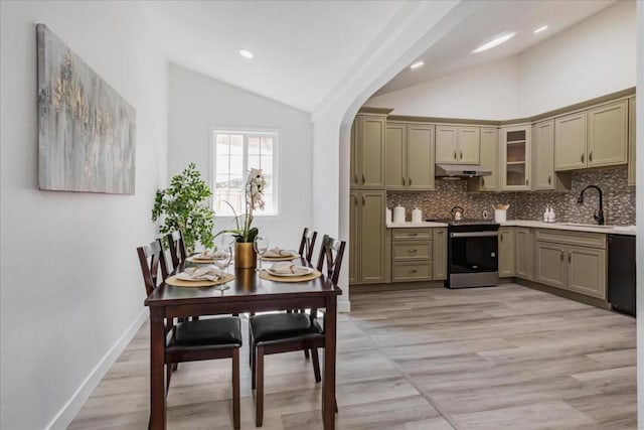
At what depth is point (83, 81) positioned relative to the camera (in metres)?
2.18

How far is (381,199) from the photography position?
191 inches

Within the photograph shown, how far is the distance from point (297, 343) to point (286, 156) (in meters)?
3.94

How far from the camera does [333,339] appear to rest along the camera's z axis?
2.01 meters

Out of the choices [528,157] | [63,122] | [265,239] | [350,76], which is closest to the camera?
[63,122]

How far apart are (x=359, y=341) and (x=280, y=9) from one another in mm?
2885

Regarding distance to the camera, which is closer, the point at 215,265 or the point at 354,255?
the point at 215,265

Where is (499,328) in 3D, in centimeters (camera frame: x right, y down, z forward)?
(173, 111, 361)

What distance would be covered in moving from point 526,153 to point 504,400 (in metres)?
4.27

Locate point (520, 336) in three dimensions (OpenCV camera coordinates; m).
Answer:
(1.82, 1.12, 3.40)

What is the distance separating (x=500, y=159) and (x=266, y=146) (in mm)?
3602

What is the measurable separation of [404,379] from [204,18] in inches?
144

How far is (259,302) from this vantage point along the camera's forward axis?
6.10 feet

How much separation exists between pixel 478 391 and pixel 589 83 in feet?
15.0

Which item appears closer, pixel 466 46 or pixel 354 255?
pixel 466 46

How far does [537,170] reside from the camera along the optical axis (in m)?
5.41

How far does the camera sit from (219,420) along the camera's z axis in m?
2.06

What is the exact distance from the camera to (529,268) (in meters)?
5.25

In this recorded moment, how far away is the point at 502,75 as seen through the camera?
5.94 meters

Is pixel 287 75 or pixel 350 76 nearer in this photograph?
pixel 350 76

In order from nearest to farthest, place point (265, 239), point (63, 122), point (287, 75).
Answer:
point (63, 122)
point (265, 239)
point (287, 75)

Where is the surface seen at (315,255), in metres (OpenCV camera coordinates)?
(-0.09, 0.58, 5.32)

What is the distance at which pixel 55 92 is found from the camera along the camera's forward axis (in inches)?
72.7
